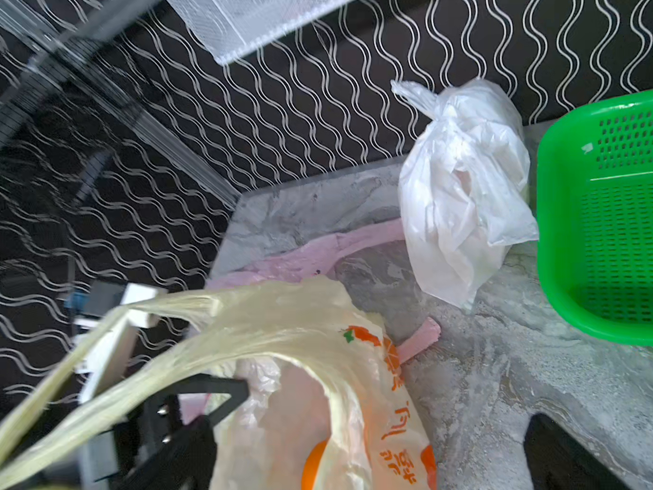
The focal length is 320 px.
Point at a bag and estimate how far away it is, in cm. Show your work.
Pixel: (464, 174)
Edge pixels: (399, 198), (526, 185)
Span in pixels = √((526 − 399)² + (198 − 185)²) = 128 px
Physical span ≈ 15.4 cm
Distance = focal length × physical span / span in pixels = 320 × 15.4 / 128 = 38.5 cm
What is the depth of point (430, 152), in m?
0.356
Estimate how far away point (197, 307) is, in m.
0.242
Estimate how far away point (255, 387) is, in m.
0.294
